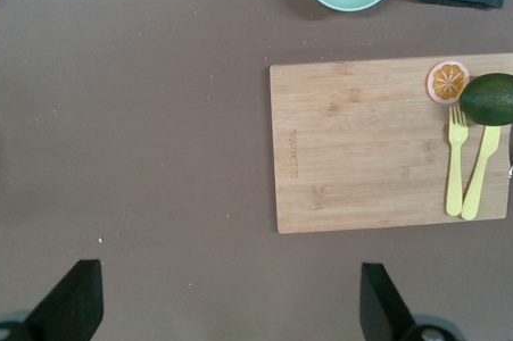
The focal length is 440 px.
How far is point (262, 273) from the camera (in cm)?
64.9
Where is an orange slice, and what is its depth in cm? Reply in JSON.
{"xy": [447, 77], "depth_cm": 57.4}
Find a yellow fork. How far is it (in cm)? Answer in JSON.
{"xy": [457, 119], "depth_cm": 58.3}
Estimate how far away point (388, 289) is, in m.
0.128
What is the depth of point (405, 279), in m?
0.655
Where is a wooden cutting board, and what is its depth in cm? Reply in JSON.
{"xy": [361, 146], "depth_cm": 59.7}
